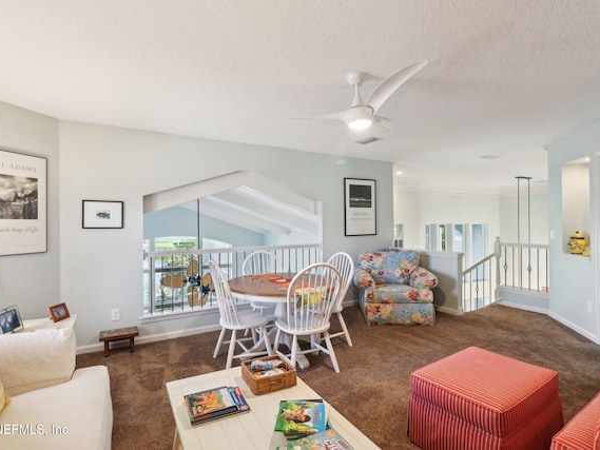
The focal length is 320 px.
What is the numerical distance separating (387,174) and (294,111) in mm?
2875

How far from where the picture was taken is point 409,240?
7.63 meters

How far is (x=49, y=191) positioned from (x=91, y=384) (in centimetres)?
212

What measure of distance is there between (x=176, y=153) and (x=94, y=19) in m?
2.01

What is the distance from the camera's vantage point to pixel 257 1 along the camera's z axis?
59.2 inches

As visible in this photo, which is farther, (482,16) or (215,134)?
(215,134)

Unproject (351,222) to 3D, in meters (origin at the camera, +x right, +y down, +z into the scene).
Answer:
(0.79, -0.03, 4.93)

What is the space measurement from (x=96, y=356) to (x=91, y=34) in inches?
111

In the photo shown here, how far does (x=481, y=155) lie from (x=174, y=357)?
16.5ft

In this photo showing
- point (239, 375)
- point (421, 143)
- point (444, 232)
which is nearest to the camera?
point (239, 375)

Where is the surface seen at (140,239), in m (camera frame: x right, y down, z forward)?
(-1.73, 0.16, 3.38)

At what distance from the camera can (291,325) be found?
104 inches

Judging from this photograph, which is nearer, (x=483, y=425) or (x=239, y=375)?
(x=483, y=425)

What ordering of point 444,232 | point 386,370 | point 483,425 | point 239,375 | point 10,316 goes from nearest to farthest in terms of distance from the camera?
point 483,425
point 239,375
point 10,316
point 386,370
point 444,232

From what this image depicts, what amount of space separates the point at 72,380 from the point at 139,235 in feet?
6.19

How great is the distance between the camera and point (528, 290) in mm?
4796

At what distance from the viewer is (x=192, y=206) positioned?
8.10 metres

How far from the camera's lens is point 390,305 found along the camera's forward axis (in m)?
4.02

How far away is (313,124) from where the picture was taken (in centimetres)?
336

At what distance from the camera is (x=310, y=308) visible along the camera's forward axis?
8.97ft

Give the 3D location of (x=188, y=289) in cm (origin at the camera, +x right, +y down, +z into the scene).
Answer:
(-138, 79, 387)

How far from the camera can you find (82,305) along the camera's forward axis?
310 centimetres

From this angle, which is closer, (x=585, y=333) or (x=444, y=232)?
(x=585, y=333)
